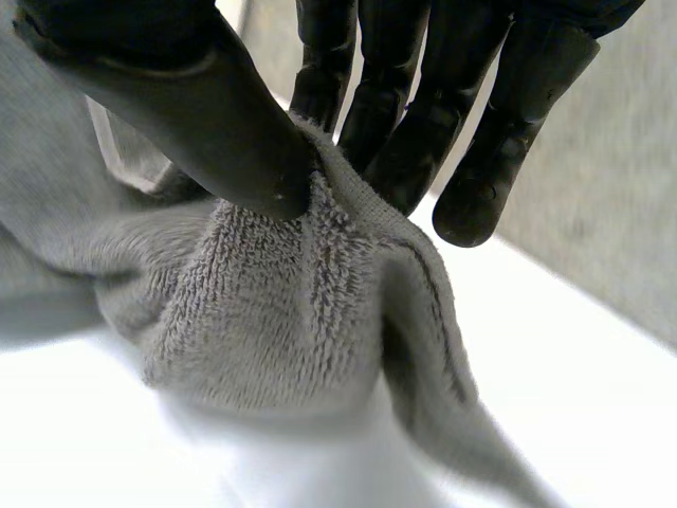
Input: What's the distance to the point at (633, 180) from the camera position? Answer in a sentence.
Output: The camera sees the point at (633, 180) at a depth of 20.5 inches.
Input: How far into the scene is the point at (605, 39), counting from the camera? Answer in a sentence.
Output: The point at (605, 39) lies at roughly 20.0 inches from the camera.
Input: Tell which is farther away: the point at (600, 388) or the point at (506, 224). Answer in a sentence.
Output: Ranking the point at (600, 388) and the point at (506, 224) by depth, the farther comes out as the point at (506, 224).
